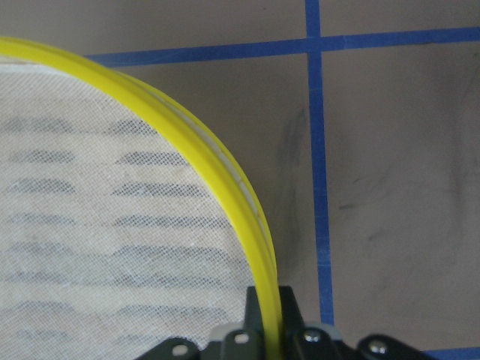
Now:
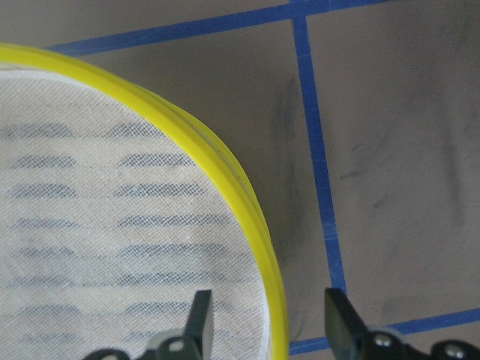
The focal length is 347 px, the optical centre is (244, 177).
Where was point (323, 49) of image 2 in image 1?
[335, 85]
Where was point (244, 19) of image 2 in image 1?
[263, 49]
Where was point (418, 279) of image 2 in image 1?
[404, 313]
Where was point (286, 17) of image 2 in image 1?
[302, 51]
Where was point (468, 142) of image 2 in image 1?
[466, 187]
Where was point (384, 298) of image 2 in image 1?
[369, 328]
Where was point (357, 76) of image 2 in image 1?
[365, 113]
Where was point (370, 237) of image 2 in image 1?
[362, 268]
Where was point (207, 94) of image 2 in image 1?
[220, 116]
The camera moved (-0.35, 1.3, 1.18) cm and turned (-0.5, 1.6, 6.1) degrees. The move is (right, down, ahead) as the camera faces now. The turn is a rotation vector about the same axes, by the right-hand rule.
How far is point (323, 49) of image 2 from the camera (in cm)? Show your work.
Same point in image 1: (335, 85)
Lens distortion: small
Corrected for the turn = (335, 85) rotated by (0.5, -1.6, -6.1) degrees = (315, 74)
Disparity in y = 74 - 49 = 25 px
Pixels from centre = 74 - 177 = -103 px
Depth = (focal length * move down - pixels from centre * move ahead) / disparity = (347 * 1.3 - (-103) * 1.18) / 25 = (451.1 - (-121.54)) / 25 = 572.64 / 25 = 22.9 cm
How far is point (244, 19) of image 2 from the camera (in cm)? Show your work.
Same point in image 1: (263, 49)
Lens distortion: small
Corrected for the turn = (263, 49) rotated by (0.5, -1.6, -6.1) degrees = (239, 45)
Disparity in y = 45 - 19 = 26 px
Pixels from centre = 45 - 177 = -132 px
Depth = (focal length * move down - pixels from centre * move ahead) / disparity = (347 * 1.3 - (-132) * 1.18) / 26 = (451.1 - (-155.76)) / 26 = 606.86 / 26 = 23.3 cm
